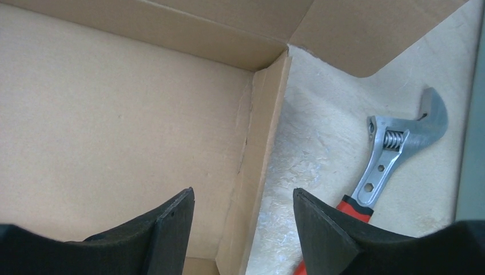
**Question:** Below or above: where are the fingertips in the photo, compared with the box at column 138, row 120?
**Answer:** below

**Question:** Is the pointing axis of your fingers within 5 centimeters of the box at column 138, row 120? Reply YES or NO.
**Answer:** NO

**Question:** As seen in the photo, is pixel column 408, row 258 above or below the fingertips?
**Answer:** below

